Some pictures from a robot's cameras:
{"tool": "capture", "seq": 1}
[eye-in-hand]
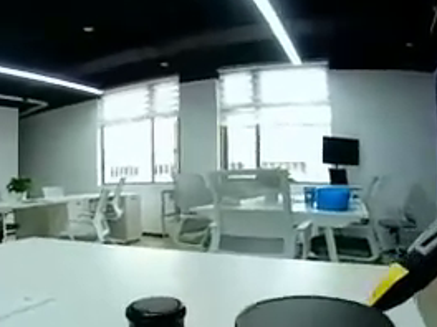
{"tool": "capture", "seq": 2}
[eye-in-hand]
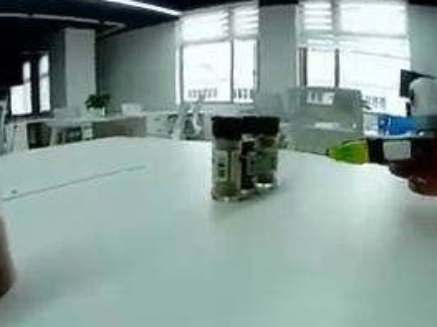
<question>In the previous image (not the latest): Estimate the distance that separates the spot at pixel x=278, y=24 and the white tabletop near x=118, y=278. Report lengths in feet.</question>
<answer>roughly 10.8 feet</answer>
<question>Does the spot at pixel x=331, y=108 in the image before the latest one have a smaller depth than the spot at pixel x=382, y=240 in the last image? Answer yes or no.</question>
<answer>no</answer>
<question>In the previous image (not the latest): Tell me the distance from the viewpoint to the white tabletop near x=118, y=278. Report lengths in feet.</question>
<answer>roughly 2.1 feet</answer>
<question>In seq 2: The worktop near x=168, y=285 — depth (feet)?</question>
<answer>roughly 0.8 feet</answer>
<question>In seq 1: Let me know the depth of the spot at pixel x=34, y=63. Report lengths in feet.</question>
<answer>roughly 13.1 feet</answer>
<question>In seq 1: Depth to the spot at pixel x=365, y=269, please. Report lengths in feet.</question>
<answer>roughly 2.2 feet</answer>
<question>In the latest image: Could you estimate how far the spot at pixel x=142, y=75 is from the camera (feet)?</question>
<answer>roughly 20.2 feet</answer>
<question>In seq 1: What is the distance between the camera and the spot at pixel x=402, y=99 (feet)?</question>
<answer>roughly 13.7 feet</answer>
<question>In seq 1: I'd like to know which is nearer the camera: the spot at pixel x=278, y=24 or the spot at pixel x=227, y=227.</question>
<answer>the spot at pixel x=227, y=227</answer>
